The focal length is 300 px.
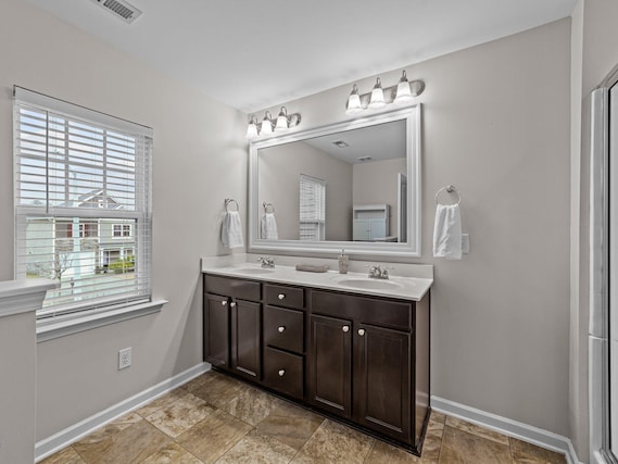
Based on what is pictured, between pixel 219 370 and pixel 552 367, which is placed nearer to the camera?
pixel 552 367

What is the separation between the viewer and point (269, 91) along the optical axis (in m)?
2.48

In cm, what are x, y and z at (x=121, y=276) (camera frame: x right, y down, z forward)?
(-125, 30, 198)

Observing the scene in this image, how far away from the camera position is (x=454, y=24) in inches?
65.4

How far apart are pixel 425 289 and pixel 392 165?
0.93 meters

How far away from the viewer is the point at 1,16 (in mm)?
1438

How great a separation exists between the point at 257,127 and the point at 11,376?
2301 mm

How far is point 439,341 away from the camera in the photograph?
1.96m

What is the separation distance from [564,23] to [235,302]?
104 inches

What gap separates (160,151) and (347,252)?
1575 millimetres

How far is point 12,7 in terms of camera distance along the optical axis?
1470mm

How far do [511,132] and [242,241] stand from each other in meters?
2.18

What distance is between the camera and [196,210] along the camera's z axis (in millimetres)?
2411

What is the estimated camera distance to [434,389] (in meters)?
1.98

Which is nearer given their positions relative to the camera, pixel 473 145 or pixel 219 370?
pixel 473 145

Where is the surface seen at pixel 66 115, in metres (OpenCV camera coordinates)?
(-1.37, -0.66, 1.68)

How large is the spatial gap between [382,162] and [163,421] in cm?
227

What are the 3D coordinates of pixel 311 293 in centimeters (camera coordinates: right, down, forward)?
(1, 40, 189)

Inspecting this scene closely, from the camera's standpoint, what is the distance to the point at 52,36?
161 centimetres

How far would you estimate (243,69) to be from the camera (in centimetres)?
213

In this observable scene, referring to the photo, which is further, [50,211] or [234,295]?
[234,295]
